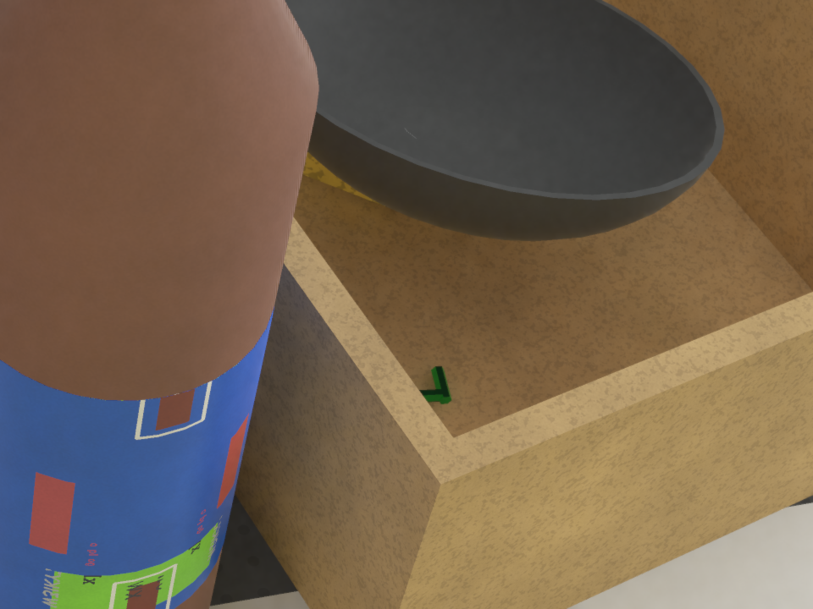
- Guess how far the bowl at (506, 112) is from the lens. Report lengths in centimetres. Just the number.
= 84.2
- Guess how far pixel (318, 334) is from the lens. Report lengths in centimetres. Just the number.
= 67.0
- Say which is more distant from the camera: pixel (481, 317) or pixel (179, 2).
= pixel (481, 317)
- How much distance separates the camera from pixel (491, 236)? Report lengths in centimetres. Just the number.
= 74.6
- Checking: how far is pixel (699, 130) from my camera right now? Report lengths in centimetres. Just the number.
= 80.0
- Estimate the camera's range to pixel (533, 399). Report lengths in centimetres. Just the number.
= 81.1
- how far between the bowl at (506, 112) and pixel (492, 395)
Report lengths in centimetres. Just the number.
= 10.9
